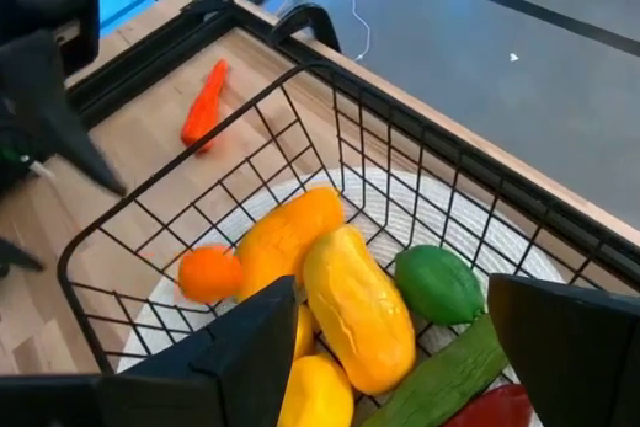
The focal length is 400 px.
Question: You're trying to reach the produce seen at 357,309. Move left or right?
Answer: Left

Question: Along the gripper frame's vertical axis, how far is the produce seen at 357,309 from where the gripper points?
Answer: Down 9.0 centimetres

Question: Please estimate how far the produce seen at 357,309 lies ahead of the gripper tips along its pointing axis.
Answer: 13.0 centimetres

